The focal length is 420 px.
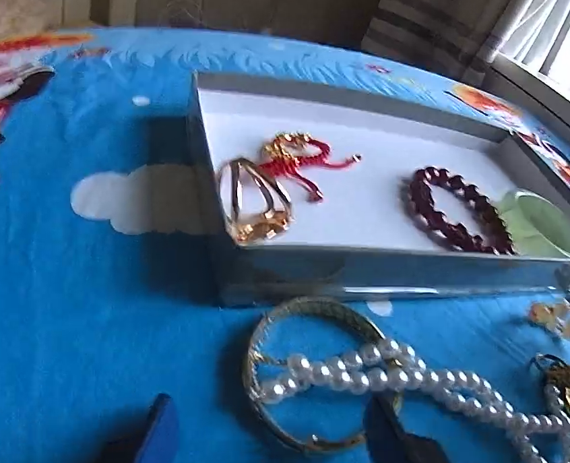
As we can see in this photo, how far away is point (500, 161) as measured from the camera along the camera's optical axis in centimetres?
35.1

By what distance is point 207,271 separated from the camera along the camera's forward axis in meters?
0.17

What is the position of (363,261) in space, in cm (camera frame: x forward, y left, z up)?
(15.5, -3.0, -1.1)

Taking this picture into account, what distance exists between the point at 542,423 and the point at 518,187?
0.24 metres

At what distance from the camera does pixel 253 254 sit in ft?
0.46

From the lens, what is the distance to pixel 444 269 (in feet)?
0.57

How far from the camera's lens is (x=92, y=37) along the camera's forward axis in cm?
39.0

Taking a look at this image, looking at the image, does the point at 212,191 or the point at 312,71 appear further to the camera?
the point at 312,71

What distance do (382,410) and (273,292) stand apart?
0.221ft

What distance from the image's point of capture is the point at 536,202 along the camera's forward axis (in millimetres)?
275

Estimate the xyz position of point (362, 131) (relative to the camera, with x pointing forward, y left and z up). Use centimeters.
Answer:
(30.6, -5.8, 7.7)

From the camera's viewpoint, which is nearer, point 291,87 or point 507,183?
point 291,87

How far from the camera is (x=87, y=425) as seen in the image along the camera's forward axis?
10.9cm

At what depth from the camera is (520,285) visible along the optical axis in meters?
0.20

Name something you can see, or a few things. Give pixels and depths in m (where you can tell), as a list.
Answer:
- red cord bracelet (302,165)
- pearl necklace (444,381)
- gold bangle (256,353)
- grey tray (410,267): 0.166 m

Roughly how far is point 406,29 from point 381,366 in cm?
96.0

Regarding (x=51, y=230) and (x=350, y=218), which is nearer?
(x=51, y=230)
